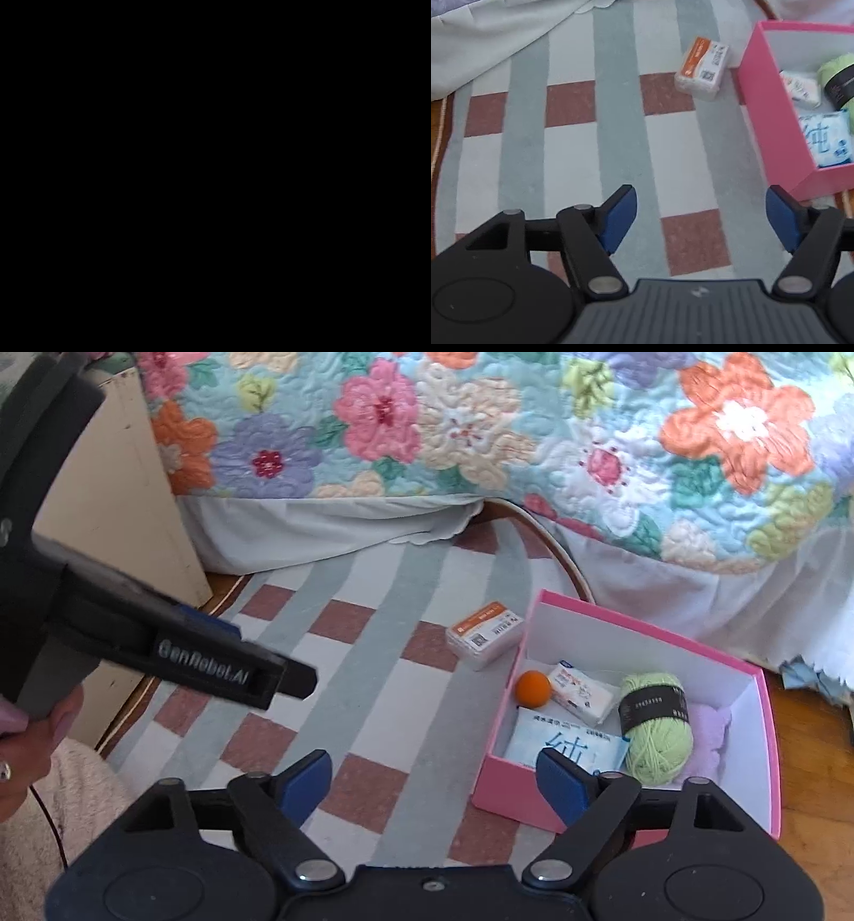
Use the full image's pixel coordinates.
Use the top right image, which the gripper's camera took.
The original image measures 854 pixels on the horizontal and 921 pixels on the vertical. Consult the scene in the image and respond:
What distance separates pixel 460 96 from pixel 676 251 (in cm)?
39.0

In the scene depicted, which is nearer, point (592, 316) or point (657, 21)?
point (592, 316)

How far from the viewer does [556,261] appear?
347 millimetres

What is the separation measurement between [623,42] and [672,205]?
257 millimetres

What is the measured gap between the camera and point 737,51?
0.459 meters

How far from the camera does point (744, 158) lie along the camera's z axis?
39.8 cm

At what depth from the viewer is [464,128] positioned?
423 mm

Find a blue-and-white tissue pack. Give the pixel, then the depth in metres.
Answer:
(827, 140), 0.368 metres

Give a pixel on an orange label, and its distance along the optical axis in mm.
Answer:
(695, 57), 420 mm

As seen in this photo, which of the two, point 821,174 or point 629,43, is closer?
point 821,174

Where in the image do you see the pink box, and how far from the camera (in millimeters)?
(786, 131), 314 millimeters

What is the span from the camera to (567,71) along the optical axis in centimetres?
45.3

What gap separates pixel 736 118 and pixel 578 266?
1.262ft

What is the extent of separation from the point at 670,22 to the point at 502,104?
287 mm

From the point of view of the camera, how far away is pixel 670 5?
460 mm

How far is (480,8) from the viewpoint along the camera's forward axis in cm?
36.9

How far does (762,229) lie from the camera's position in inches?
14.26

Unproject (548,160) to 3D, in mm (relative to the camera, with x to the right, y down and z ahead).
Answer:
(-120, -12, 403)

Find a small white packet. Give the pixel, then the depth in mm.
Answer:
(801, 90), 408 mm

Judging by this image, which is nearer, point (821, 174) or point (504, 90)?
point (821, 174)

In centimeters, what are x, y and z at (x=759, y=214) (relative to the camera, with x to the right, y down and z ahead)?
(13.8, 5.4, 37.0)
